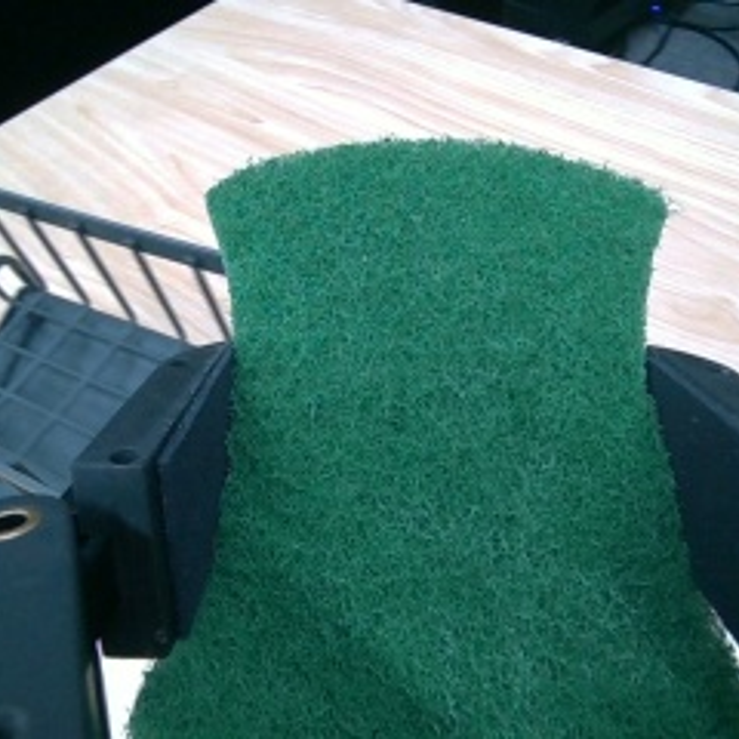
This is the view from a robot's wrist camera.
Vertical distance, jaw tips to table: 0.150 m
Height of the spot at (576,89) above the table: 0.000 m
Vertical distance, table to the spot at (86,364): 0.040 m
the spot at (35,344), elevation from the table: 0.040 m
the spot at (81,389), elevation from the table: 0.039 m
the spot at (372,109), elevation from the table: 0.000 m
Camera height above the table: 0.244 m
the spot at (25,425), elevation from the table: 0.038 m
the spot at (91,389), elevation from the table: 0.039 m
